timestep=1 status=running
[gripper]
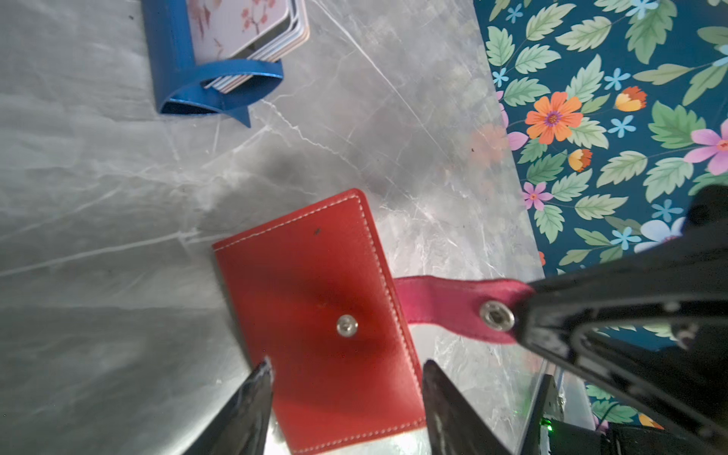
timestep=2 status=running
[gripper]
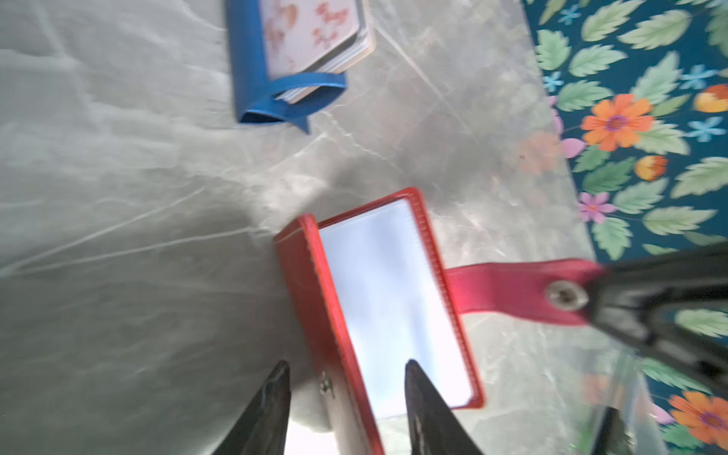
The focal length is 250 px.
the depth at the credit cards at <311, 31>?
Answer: ~0.118 m
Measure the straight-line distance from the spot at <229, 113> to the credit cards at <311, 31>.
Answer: ~0.057 m
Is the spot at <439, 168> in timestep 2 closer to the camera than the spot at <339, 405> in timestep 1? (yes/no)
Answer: no
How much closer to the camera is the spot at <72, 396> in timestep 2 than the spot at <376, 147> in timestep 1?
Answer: 0.135 m
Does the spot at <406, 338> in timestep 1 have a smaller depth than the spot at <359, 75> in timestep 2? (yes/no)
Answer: yes
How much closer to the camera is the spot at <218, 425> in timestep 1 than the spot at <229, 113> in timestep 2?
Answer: 0.070 m
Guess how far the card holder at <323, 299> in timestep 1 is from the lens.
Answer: ~0.108 m
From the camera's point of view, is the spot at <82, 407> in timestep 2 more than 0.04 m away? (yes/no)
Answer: yes
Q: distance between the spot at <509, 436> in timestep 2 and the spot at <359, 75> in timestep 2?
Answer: ~0.318 m
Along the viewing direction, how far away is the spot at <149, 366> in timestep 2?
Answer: ~0.100 m
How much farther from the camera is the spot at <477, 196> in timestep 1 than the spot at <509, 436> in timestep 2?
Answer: 0.127 m
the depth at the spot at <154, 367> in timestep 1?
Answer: ~0.103 m
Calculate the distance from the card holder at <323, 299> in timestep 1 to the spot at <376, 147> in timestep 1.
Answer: ~0.151 m
